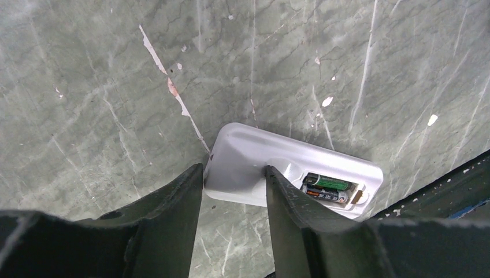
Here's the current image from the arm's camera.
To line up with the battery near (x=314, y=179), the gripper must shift right.
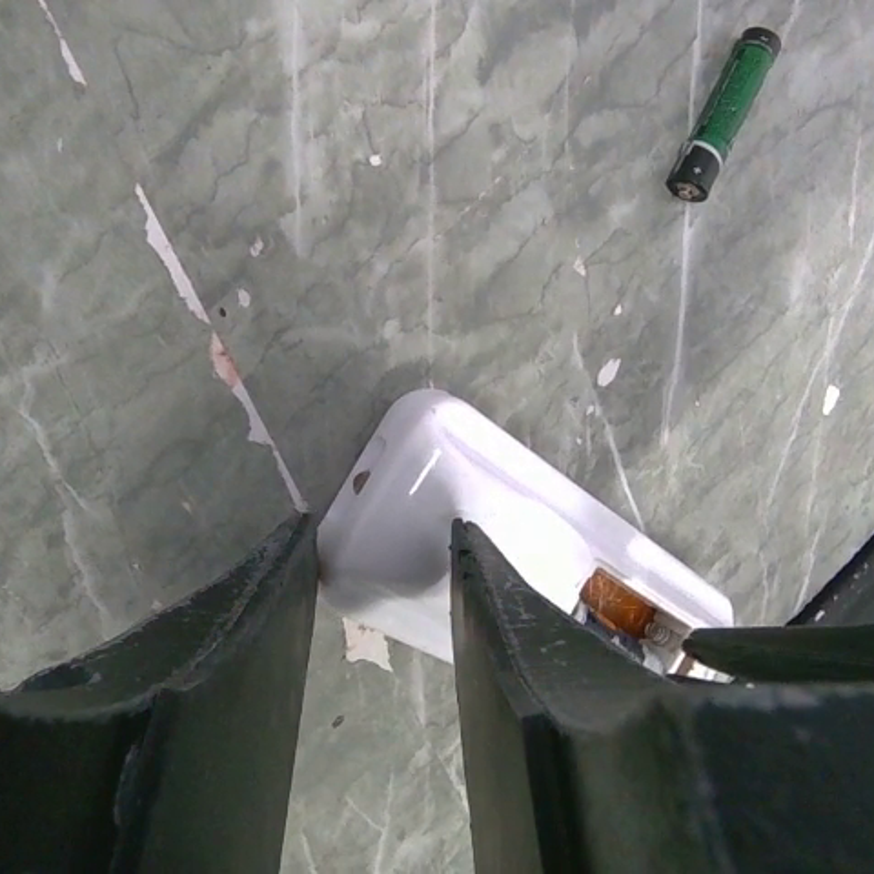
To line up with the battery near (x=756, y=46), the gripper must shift right.
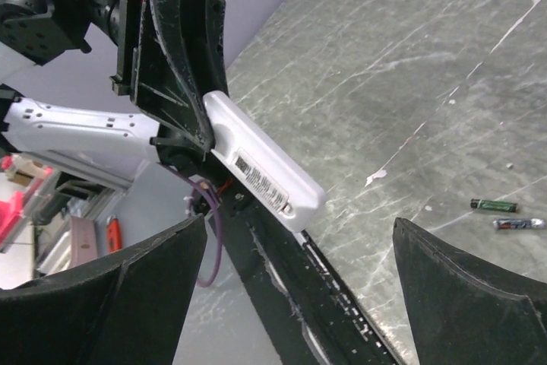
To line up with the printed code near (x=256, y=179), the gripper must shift left.
